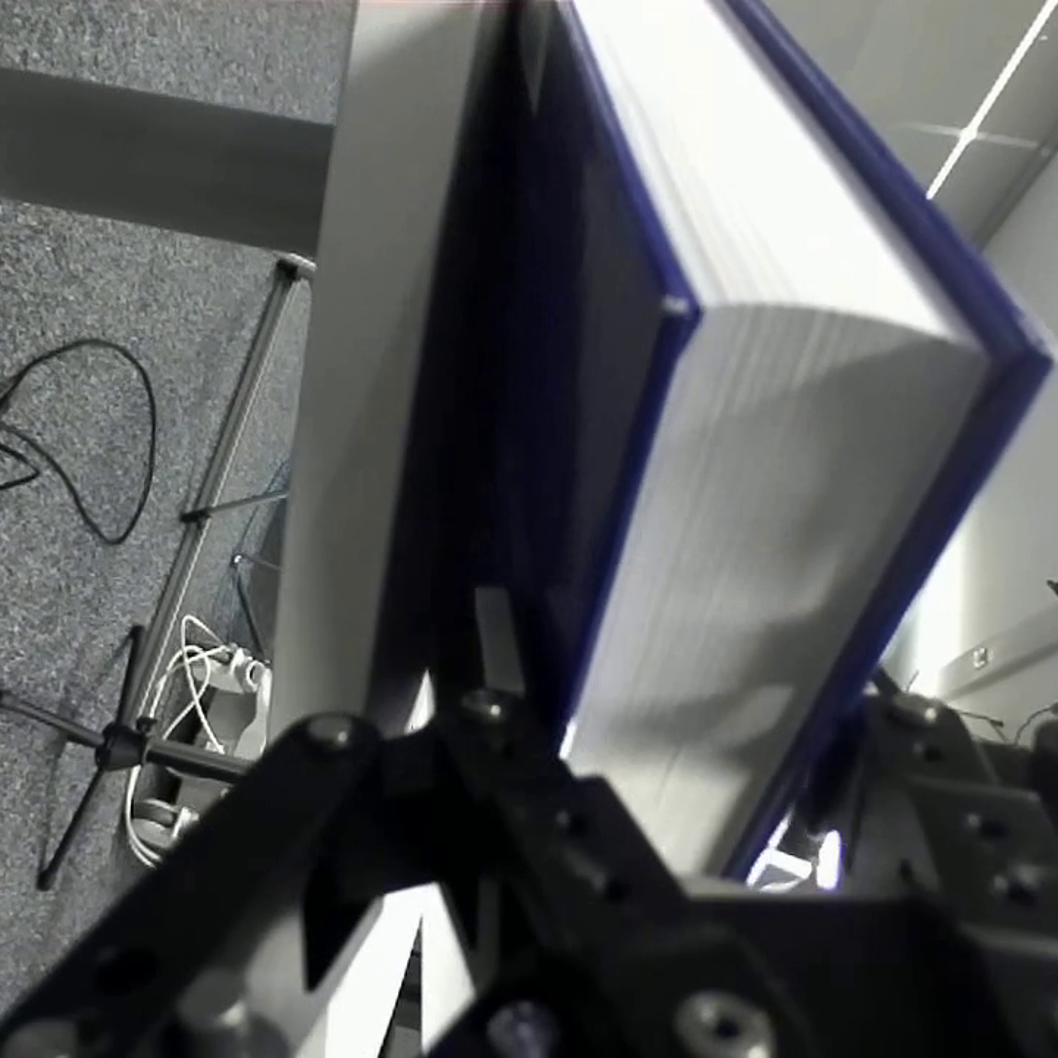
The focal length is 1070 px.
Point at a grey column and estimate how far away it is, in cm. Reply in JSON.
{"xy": [209, 171], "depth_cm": 70.7}
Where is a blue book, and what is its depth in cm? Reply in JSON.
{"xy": [778, 354], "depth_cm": 10.9}
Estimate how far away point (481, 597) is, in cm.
15.7
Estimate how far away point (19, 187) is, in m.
0.744
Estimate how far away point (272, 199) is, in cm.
70.8
